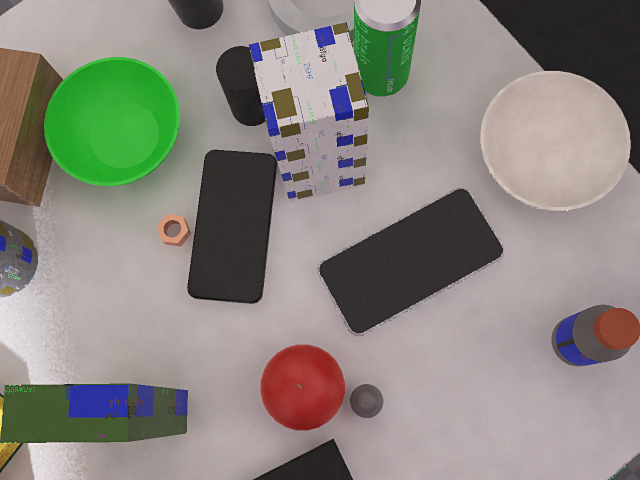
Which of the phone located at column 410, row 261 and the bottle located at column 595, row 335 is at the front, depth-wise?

the bottle

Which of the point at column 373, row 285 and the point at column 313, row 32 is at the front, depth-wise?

the point at column 313, row 32

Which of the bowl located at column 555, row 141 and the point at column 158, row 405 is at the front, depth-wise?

the point at column 158, row 405

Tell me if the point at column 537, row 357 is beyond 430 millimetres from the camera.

yes

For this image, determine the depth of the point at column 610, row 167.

661 millimetres

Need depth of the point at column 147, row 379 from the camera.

658 millimetres

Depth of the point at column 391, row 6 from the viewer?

582 millimetres

